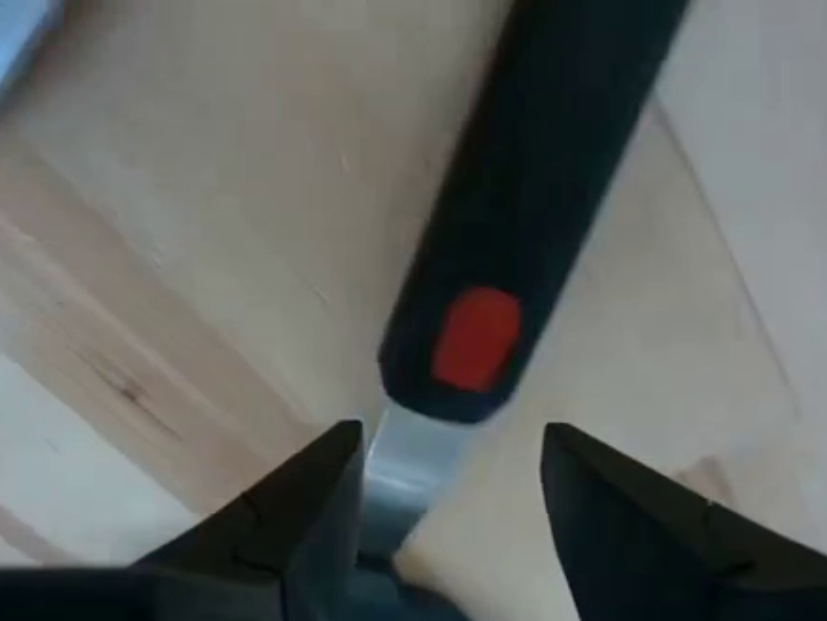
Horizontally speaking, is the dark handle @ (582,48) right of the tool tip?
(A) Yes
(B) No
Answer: A
